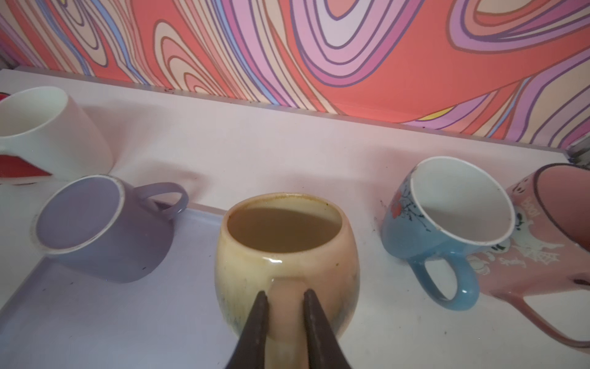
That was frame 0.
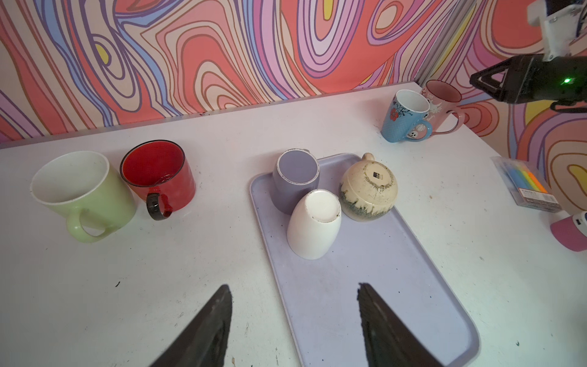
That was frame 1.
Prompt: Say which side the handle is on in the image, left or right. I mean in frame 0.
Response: left

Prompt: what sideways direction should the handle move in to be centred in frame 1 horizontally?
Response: right

